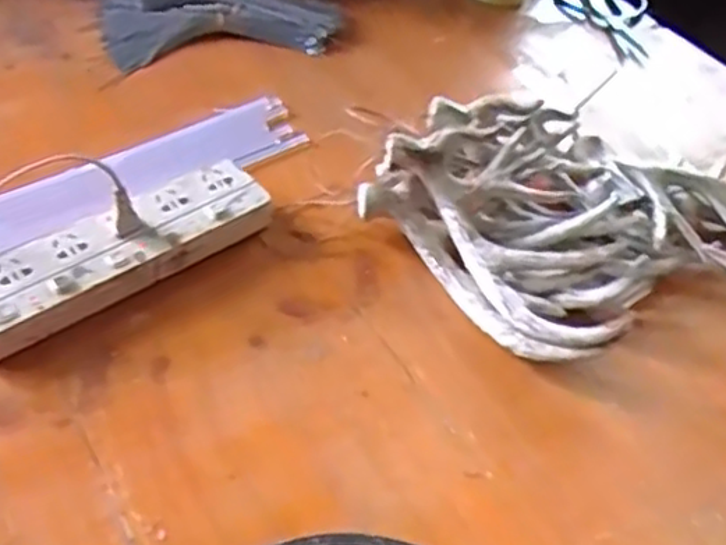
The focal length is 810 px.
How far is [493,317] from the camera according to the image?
2.062ft

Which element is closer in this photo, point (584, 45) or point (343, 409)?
point (343, 409)

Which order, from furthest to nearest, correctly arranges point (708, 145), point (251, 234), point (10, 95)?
point (708, 145) > point (10, 95) > point (251, 234)

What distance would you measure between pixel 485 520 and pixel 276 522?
0.434ft

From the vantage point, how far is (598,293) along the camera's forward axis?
25.02 inches

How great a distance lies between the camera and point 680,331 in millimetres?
662

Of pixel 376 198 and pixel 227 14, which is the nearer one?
pixel 376 198

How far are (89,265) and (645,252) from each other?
0.431 meters

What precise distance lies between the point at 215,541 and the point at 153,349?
0.510 ft

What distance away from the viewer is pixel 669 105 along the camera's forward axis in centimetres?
93.7

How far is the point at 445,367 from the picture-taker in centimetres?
60.9

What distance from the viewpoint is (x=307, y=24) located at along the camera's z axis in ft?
3.046

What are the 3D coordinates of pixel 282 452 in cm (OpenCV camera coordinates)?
(-5.3, 11.7, 53.0)

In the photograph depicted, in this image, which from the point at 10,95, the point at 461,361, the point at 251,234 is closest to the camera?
the point at 461,361

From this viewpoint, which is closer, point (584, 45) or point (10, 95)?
point (10, 95)

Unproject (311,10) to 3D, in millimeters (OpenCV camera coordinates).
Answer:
(-60, -306, 941)

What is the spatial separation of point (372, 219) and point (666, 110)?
0.433 metres

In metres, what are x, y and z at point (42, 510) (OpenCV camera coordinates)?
(-0.194, 0.145, 0.489)

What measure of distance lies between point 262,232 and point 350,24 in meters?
0.366

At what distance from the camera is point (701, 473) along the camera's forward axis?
1.846 feet

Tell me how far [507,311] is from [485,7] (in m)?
0.567

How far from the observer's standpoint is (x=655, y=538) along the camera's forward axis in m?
0.530

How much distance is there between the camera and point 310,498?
51.1cm
